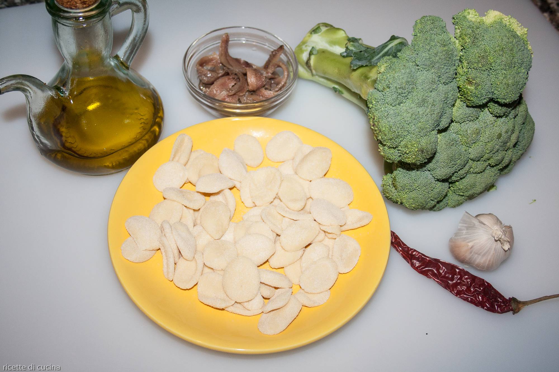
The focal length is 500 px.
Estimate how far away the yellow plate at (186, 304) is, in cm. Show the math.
Edge pixels: (107, 235), (389, 235)
Real span ≈ 19.0 cm
Span in the image = 389 - 107 = 282 px
Depth = focal length × real span / span in the image = 500 × 19.0 / 282 = 33.7 cm
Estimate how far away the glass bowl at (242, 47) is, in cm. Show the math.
Edge pixels: (182, 69), (297, 69)
Real span ≈ 10.2 cm
Span in the image = 297 - 182 = 115 px
Depth = focal length × real span / span in the image = 500 × 10.2 / 115 = 44.3 cm
